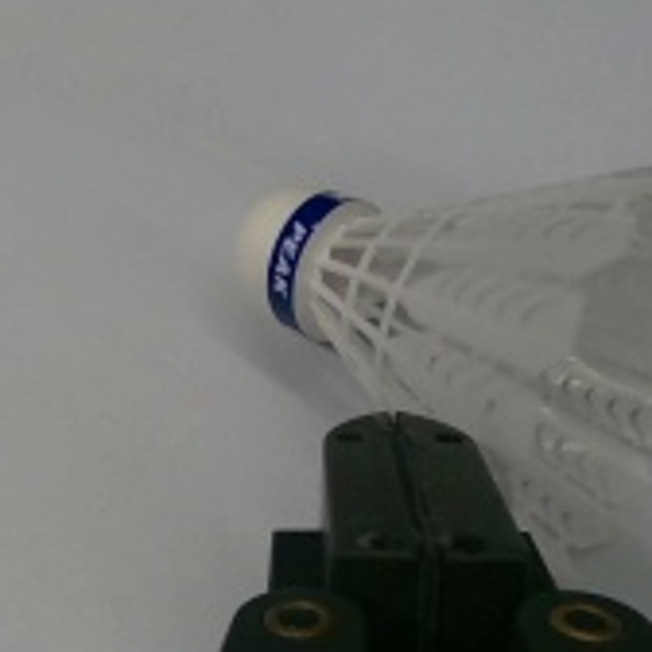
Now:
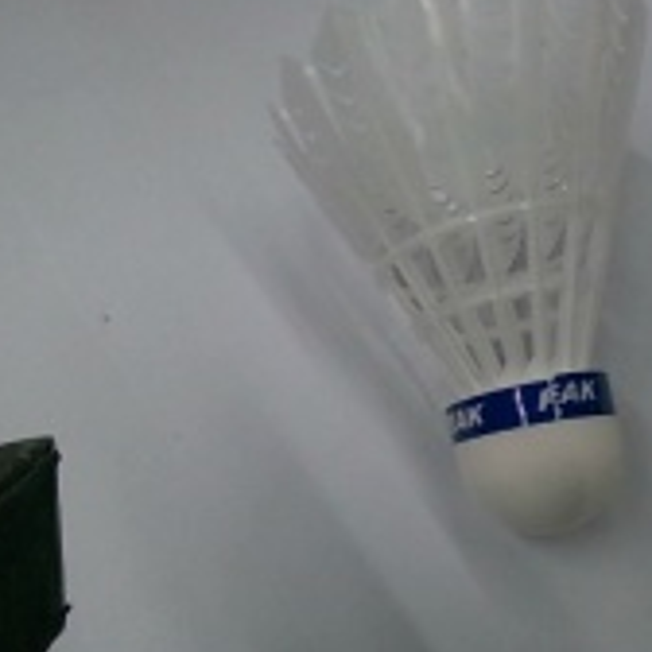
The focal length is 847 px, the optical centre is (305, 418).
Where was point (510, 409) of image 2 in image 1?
moved
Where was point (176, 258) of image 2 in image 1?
out of view
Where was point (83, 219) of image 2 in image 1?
out of view
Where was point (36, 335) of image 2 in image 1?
out of view
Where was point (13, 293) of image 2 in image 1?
out of view
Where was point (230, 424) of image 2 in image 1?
out of view
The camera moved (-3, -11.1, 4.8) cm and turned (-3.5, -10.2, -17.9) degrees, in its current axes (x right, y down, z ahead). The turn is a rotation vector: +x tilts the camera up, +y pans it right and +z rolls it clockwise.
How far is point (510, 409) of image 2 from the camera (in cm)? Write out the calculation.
Same point in image 1: it moved, so can't triangulate
Depth ≈ 13.2 cm
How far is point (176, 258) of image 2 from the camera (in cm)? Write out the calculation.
Same point in image 1: out of view, so can't triangulate
Depth ≈ 17.4 cm
